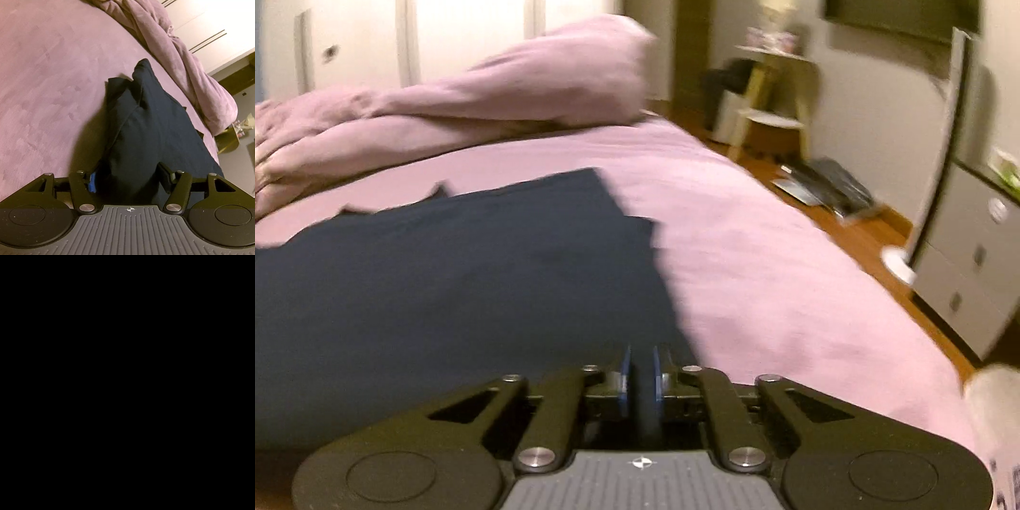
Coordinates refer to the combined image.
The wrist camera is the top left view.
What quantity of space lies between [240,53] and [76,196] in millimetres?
2575

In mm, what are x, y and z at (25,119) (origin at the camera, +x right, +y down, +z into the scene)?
(-117, -10, 139)

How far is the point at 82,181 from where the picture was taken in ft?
0.289

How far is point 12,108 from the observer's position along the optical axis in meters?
0.130

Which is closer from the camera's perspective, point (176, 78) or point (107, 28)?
point (107, 28)

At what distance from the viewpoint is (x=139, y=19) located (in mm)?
534

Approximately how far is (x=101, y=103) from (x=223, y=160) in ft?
7.808

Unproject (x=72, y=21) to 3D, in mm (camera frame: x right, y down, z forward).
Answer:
(-149, -284, 296)

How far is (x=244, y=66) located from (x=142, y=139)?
4.386 metres

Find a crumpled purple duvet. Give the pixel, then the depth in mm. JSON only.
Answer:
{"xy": [188, 64], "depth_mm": 663}

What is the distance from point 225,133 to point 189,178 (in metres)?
2.670

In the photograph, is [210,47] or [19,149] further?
[210,47]

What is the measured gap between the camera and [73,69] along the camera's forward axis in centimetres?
22.9

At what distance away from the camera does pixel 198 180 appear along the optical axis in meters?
0.088

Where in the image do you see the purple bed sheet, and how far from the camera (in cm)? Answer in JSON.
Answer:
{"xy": [31, 78], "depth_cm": 16.2}

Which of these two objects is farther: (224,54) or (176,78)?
(224,54)

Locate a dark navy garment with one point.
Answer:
(149, 125)

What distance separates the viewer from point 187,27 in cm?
158.2

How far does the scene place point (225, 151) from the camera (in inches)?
78.87

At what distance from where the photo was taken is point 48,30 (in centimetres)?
21.7
